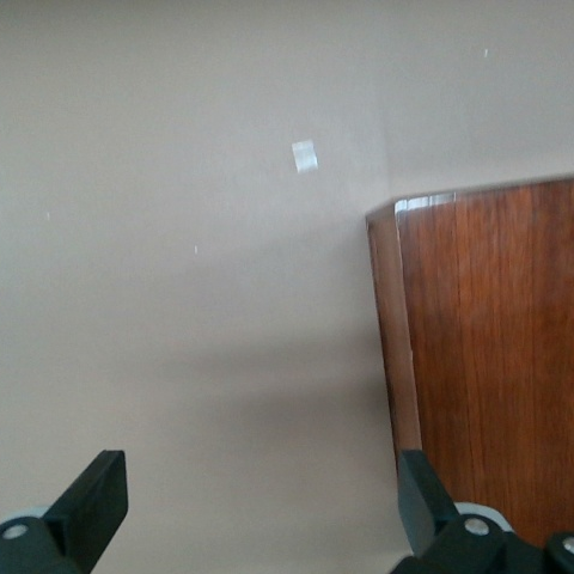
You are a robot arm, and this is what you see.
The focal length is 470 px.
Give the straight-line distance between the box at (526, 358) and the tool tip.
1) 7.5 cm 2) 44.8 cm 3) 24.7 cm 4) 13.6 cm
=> 3
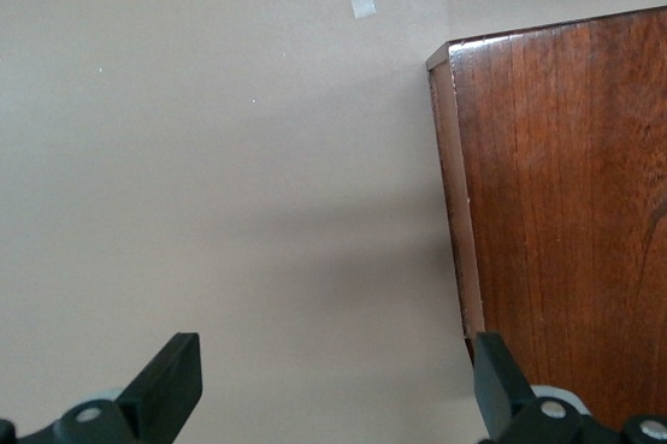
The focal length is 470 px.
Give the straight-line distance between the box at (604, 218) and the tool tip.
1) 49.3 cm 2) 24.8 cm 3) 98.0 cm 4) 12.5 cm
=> 2
